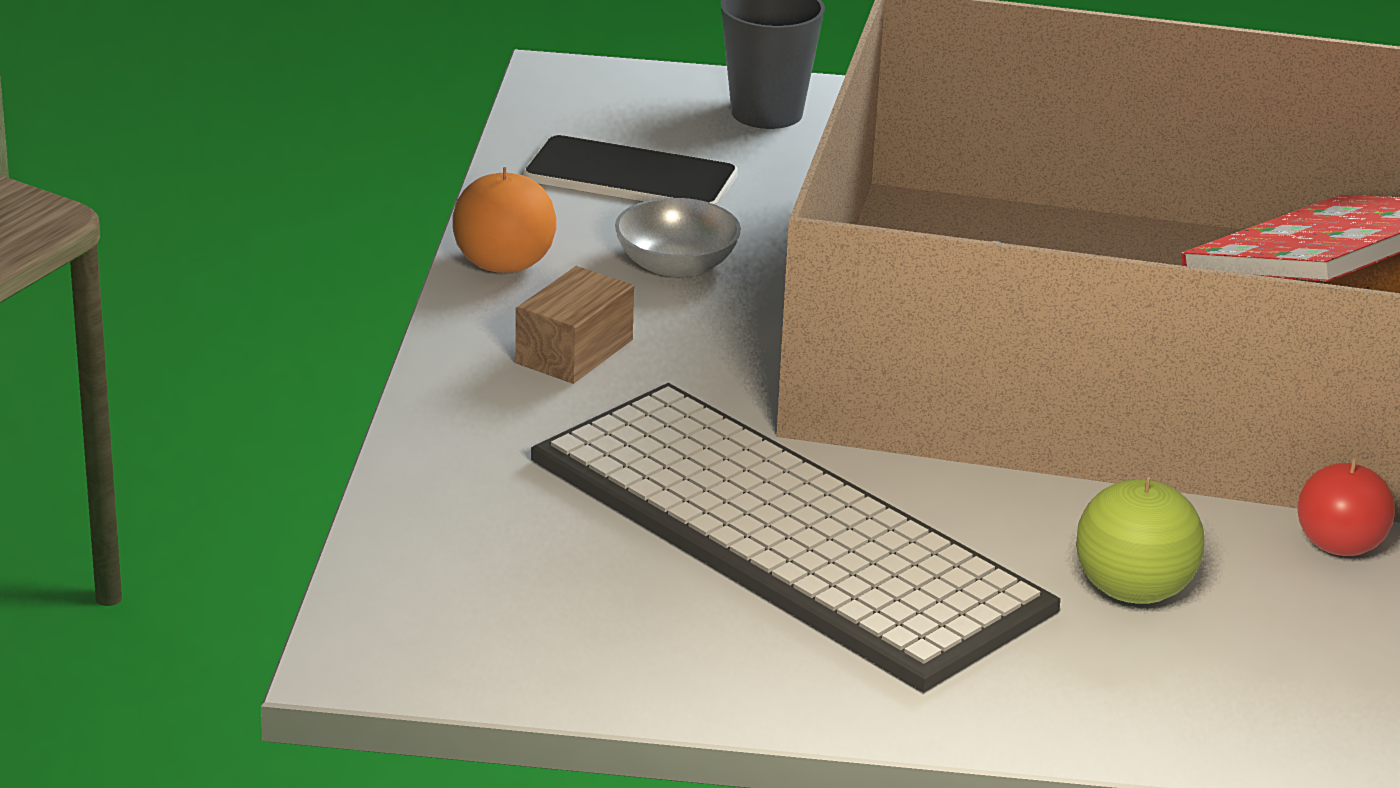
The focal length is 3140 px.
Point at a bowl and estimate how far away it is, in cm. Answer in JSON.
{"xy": [677, 235], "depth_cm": 241.2}
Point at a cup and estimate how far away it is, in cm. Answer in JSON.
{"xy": [770, 58], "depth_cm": 255.3}
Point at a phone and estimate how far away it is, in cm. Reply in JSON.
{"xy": [628, 171], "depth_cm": 250.1}
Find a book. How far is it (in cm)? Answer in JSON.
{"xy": [1309, 241], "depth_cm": 222.8}
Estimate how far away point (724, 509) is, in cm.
206.5
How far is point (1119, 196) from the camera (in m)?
2.472
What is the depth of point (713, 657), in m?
1.951
